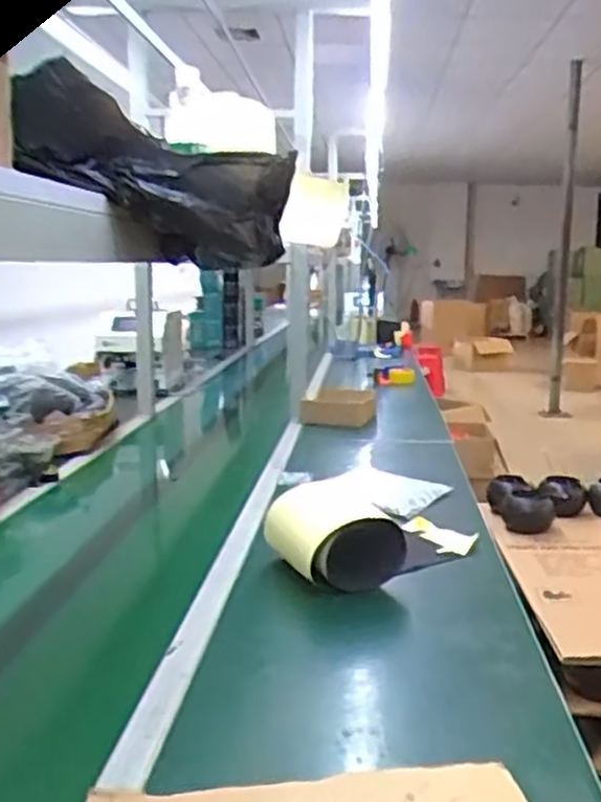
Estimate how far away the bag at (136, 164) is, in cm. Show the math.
Opposite edges: (11, 117), (279, 227)
True span ~ 26.2 cm
Span in the image = sqrt((279 - 11)**2 + (227 - 117)**2) = 290 px
Focal length ~ 790 px
Distance from the camera = focal length * true span / span in the image = 790 * 26.2 / 290 = 71.4 cm
